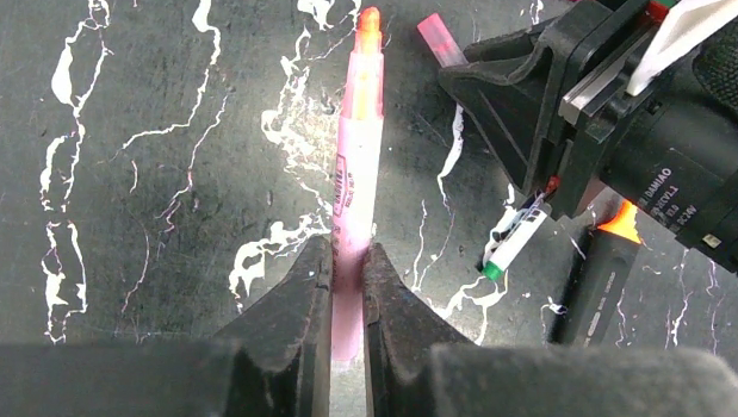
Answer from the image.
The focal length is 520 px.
Given the spot at [459, 76] and the spot at [467, 271], return the one closer to the camera.
Answer:
spot at [459, 76]
Given the spot at [249, 153] and the spot at [709, 204], return the one closer to the camera.
Answer:
spot at [709, 204]
Given the spot at [322, 137] and the spot at [725, 358], return the one closer to the camera.
Answer:
spot at [322, 137]
Work out how far the spot at [445, 305] is from the camera's viewpoint. (in mm)
Answer:
287
Please compute the straight-line distance between the spot at [709, 204] and the spot at [322, 137]. (in mm)
Answer:
170
